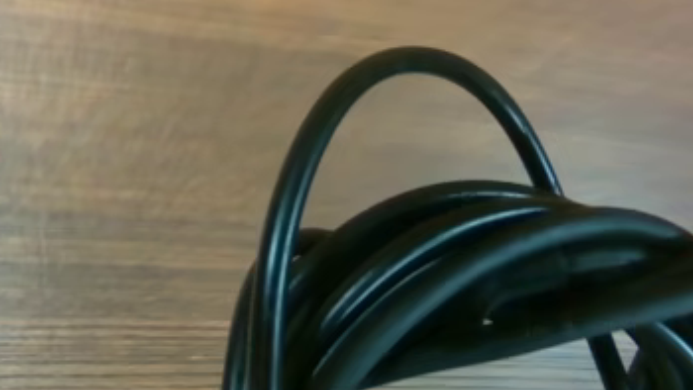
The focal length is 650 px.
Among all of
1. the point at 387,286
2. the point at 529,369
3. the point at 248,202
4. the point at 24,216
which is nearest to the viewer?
the point at 387,286

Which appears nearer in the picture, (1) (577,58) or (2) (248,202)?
(2) (248,202)

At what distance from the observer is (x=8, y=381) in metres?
0.156

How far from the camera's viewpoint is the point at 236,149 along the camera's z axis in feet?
0.587

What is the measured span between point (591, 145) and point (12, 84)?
17.7cm

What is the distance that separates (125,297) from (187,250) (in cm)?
2.1

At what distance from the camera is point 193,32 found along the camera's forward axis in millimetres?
175

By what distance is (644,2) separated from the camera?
22.9 cm

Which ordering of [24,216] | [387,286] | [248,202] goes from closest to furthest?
1. [387,286]
2. [24,216]
3. [248,202]

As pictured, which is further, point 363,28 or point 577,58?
point 577,58

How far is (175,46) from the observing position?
174 millimetres

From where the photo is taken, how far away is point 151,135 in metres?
0.171

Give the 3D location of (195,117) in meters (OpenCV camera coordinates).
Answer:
(-0.042, -0.021, 0.175)

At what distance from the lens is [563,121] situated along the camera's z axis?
0.712ft

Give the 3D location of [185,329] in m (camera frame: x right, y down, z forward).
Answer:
(-0.045, 0.037, 0.172)

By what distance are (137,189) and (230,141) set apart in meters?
0.029

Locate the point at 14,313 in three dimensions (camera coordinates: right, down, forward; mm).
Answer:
(-86, 31, 157)

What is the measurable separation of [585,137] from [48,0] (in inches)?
6.64

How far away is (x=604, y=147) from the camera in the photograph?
0.729 feet

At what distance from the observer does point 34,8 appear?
0.527ft

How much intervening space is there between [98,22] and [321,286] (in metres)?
0.111

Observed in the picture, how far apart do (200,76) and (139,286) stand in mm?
60

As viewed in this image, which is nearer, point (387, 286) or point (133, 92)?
point (387, 286)
